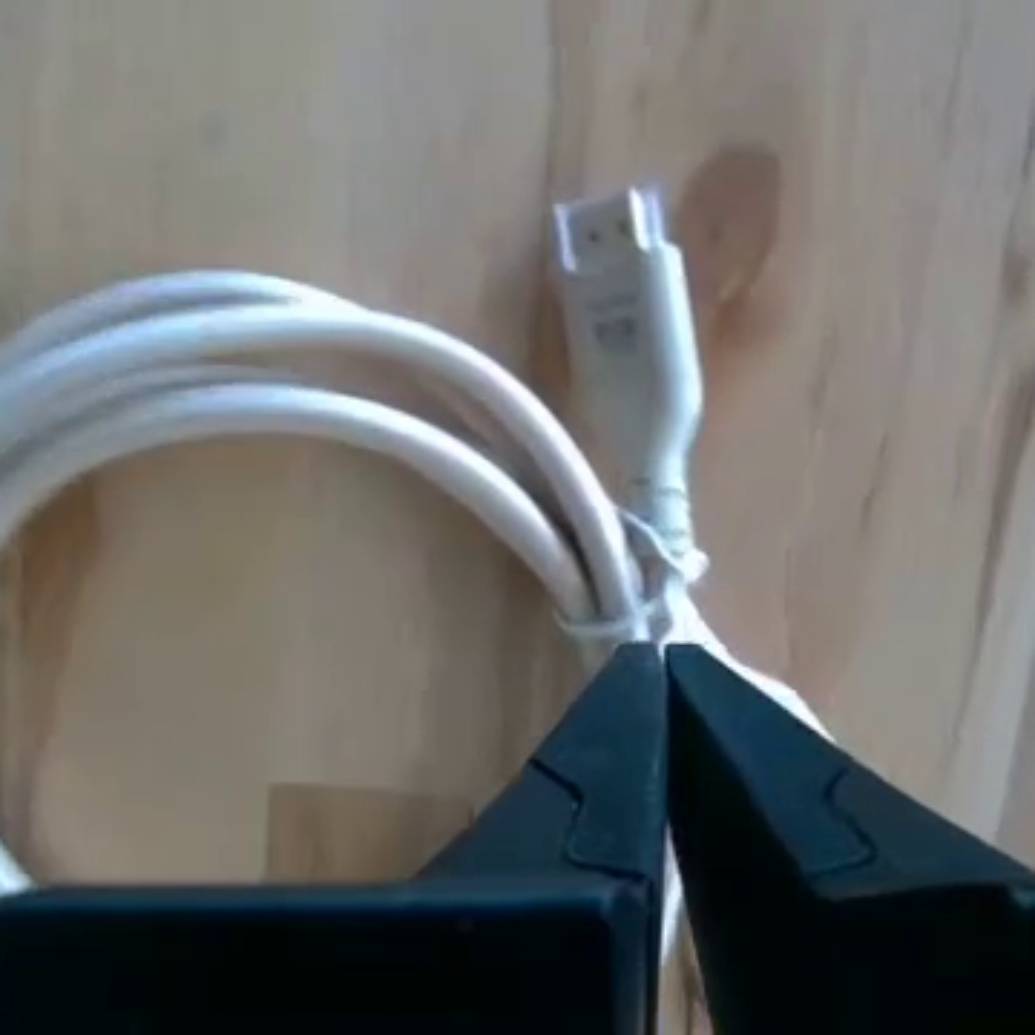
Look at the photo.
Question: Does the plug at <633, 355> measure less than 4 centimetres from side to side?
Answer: yes

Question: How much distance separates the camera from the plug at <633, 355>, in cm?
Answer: 14.7 centimetres

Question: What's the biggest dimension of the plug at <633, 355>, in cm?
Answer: 5.4 centimetres

